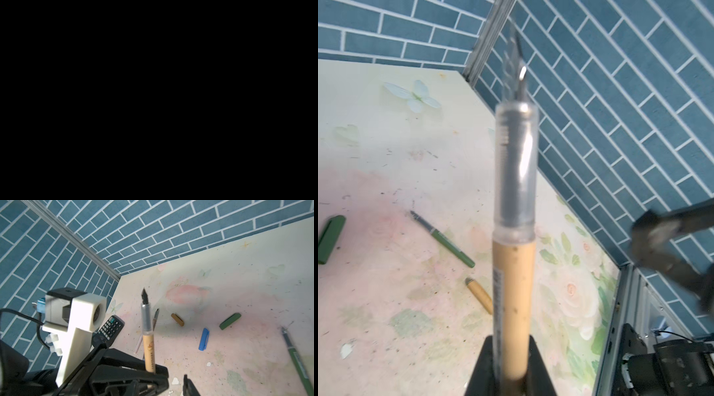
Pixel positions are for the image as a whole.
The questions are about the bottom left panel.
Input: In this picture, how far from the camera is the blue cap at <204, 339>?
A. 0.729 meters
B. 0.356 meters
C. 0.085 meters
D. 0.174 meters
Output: B
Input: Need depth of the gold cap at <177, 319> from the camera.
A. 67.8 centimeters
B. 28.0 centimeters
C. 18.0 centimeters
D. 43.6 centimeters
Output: D
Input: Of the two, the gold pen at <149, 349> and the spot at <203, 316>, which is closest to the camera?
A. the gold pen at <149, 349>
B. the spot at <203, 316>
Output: A
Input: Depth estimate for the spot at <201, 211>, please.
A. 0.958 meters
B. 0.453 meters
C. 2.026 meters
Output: B
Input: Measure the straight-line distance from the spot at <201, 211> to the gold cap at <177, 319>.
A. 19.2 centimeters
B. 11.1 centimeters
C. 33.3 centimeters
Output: C
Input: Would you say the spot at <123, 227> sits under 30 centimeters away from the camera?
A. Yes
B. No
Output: B
